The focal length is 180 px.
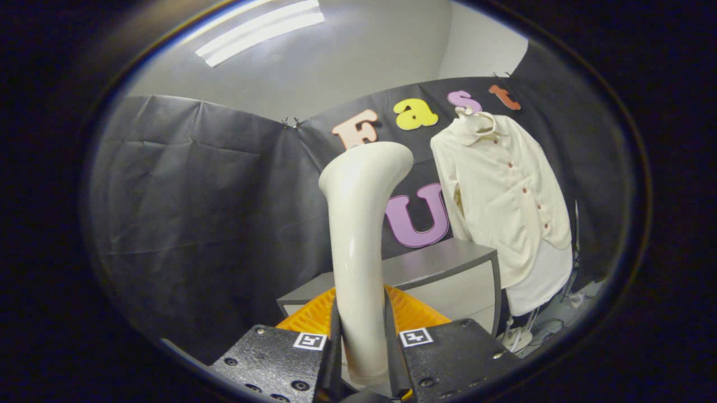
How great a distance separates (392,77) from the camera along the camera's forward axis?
46.22 inches

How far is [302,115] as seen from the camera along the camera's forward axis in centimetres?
130.4

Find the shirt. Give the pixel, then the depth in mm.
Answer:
[501,190], 415 mm

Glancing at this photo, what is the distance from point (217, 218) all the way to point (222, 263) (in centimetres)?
15.8

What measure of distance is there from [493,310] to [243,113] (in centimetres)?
125.5

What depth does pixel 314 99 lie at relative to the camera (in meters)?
1.296

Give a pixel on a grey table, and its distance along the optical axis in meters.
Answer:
(442,263), 0.345 meters

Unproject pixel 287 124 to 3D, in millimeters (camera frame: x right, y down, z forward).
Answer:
(-471, -611, 974)

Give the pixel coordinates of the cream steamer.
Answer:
(358, 223)

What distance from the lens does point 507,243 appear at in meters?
0.378

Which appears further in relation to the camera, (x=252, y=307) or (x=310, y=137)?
(x=310, y=137)

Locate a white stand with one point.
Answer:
[518,338]

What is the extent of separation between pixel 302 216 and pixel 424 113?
0.861 m

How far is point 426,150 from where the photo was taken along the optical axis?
0.801m

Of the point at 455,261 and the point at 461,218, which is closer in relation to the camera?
the point at 455,261

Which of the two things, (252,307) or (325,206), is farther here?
(325,206)

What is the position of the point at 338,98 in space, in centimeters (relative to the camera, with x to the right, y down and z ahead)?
(-20.2, -105.5, 125.2)

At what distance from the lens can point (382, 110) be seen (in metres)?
0.897

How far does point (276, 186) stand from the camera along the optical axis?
0.702 m

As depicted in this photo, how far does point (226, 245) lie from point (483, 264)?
25.99 inches

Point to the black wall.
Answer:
(196, 196)

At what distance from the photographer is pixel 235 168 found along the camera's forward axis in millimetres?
544
